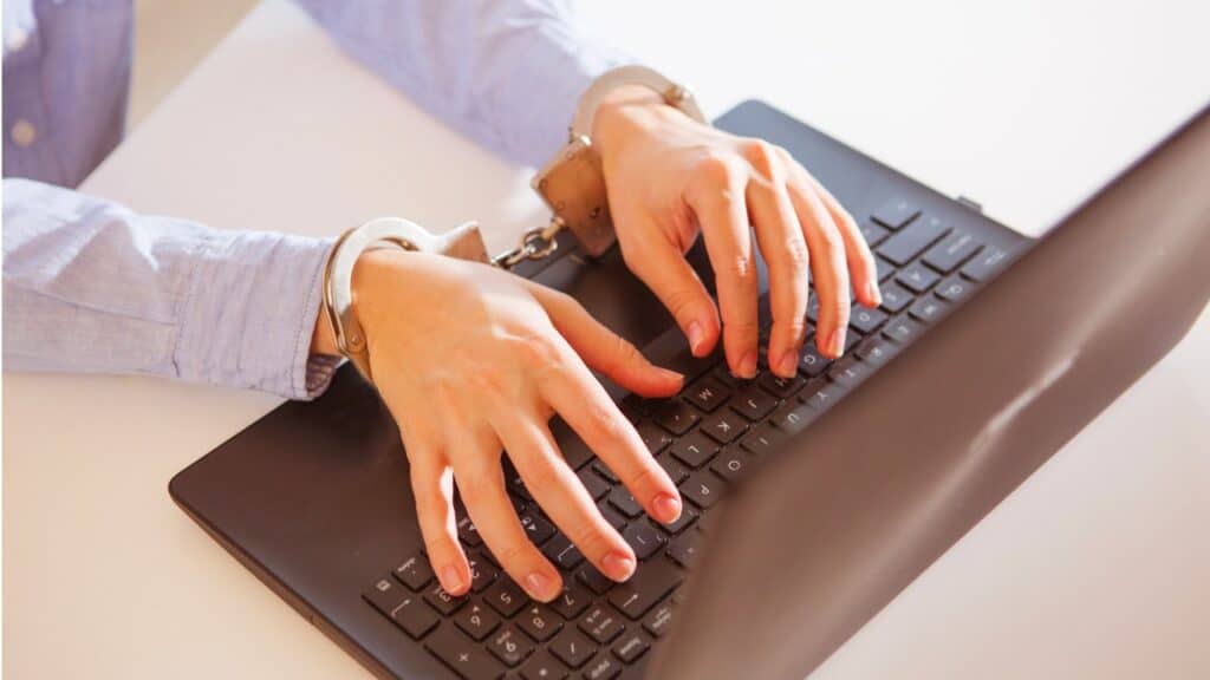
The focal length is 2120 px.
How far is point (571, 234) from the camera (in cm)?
108.1
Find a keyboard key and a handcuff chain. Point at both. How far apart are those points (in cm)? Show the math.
Keyboard key: at (645, 588), depth ≈ 89.4 cm
Handcuff chain: at (533, 244), depth ≈ 107.2 cm
Gap across the image ≈ 16.2 cm
Depth gap = 107.2 - 89.4 = 17.8 cm
Total distance = √(gap across the image² + depth gap²) = √(16.2² + 17.8²) = 24.1 cm
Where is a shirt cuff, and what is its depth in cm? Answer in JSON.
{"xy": [255, 314], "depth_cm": 102.4}
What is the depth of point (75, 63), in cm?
129.0
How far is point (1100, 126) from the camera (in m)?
1.162
